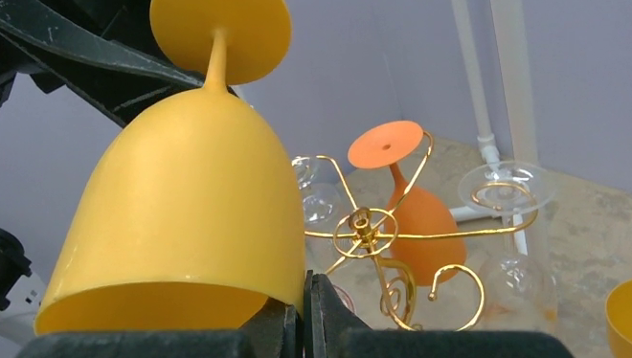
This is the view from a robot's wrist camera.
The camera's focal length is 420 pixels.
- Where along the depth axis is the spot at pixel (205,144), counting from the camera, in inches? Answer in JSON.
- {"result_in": 4.7}
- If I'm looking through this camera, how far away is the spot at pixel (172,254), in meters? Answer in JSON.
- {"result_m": 0.098}
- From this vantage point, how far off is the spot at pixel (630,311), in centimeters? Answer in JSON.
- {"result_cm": 40.1}
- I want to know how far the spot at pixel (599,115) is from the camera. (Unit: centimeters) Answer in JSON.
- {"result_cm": 64.4}
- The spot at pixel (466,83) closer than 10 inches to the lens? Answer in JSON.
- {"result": false}
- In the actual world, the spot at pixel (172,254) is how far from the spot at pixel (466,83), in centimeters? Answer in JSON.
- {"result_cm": 82.8}
